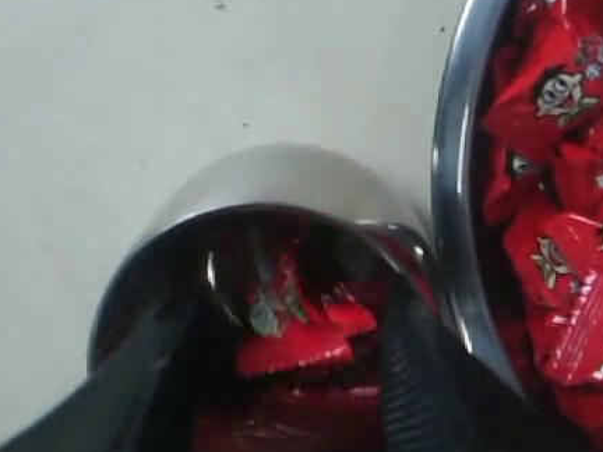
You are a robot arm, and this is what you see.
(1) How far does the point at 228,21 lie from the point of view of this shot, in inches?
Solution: The point at 228,21 lies at roughly 7.6 in from the camera.
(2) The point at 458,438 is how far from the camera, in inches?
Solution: From the viewpoint of this photo, the point at 458,438 is 3.1 in away.
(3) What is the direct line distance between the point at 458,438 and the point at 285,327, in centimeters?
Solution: The direct distance between the point at 458,438 and the point at 285,327 works out to 9.5 cm.
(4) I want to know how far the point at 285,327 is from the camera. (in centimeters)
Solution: Seen from the camera, the point at 285,327 lies at a depth of 17.2 cm.
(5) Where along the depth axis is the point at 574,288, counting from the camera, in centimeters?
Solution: The camera is separated from the point at 574,288 by 18.2 cm.
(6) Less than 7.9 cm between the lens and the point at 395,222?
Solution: No
